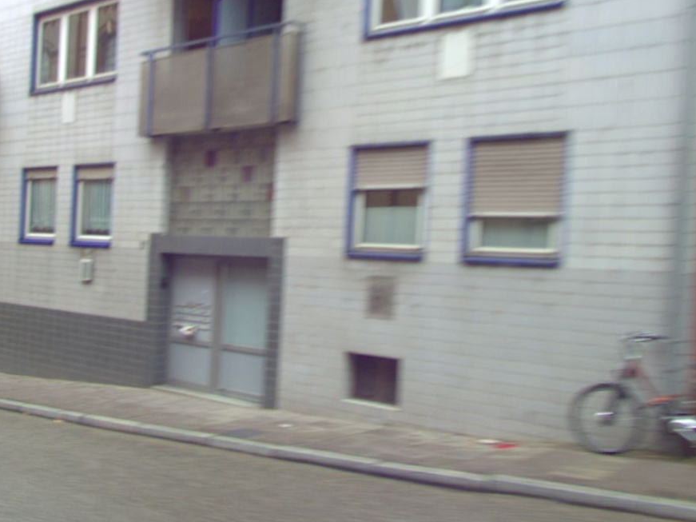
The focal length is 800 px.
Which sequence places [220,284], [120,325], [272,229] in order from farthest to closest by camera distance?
1. [120,325]
2. [220,284]
3. [272,229]

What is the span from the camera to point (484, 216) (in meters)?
9.04

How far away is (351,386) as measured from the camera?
395 inches

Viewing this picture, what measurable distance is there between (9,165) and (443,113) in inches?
350

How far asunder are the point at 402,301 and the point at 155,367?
14.6ft

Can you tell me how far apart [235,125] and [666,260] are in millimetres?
5591

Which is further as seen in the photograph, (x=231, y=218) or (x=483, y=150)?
(x=231, y=218)

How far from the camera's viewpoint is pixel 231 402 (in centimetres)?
1114

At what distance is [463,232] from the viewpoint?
9.16m

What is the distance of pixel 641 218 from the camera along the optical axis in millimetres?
8091

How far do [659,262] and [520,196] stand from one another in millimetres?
1555

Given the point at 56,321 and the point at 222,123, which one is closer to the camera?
the point at 222,123

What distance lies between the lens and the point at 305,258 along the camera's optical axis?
10319mm

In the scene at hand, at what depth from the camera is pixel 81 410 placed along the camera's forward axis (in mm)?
10451

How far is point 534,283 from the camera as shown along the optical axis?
28.4ft

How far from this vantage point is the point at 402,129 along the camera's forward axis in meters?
9.61

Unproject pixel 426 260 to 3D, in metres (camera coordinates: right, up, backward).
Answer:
(0.87, 0.00, -9.35)

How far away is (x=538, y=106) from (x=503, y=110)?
1.33 ft

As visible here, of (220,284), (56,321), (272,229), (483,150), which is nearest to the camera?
(483,150)

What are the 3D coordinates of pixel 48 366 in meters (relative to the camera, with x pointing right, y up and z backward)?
(-5.26, -1.80, -13.40)

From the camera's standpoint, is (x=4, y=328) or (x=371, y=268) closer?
(x=371, y=268)

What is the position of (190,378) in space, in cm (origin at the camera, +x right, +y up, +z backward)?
(-238, -172, -1179)

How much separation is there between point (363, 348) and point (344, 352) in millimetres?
281
